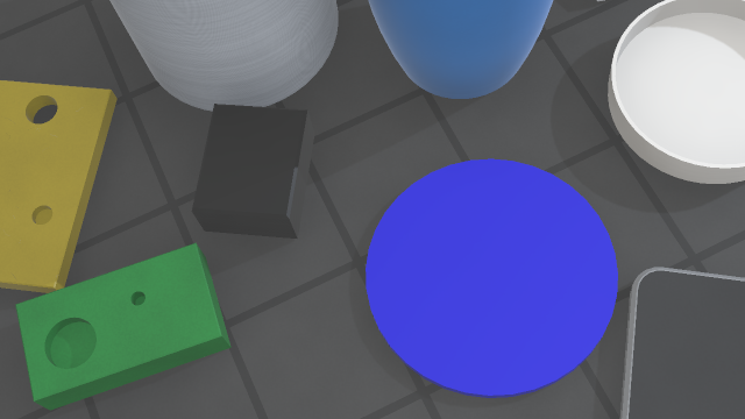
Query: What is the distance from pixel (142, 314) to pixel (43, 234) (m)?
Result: 0.059 m
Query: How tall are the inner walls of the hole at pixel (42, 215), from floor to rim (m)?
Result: 0.004 m
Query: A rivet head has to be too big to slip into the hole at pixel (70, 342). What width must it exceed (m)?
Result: 0.019 m
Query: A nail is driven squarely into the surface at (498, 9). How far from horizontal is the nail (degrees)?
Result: 2 deg
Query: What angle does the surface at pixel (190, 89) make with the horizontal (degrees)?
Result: 90 deg
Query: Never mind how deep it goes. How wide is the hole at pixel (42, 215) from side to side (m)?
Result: 0.008 m
